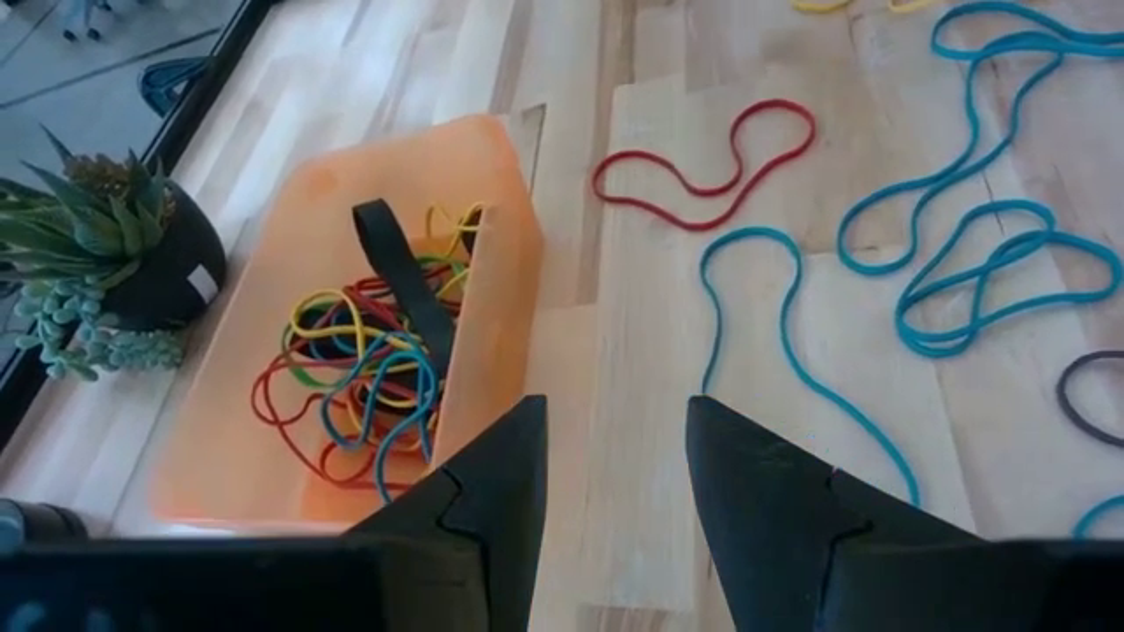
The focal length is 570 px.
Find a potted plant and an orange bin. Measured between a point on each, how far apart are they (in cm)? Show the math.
Potted plant: pixel (111, 246), depth ~ 30.2 cm
Orange bin: pixel (232, 481), depth ~ 25.0 cm
Difference in the image plane ~ 14.7 cm
Depth difference = 30.2 - 25.0 = 5.2 cm
Total distance = sqrt(difference in the image plane**2 + depth difference**2) = sqrt(14.7**2 + 5.2**2) = 15.6 cm
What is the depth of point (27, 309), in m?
0.310
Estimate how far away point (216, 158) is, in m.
0.478
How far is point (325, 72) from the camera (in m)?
0.487
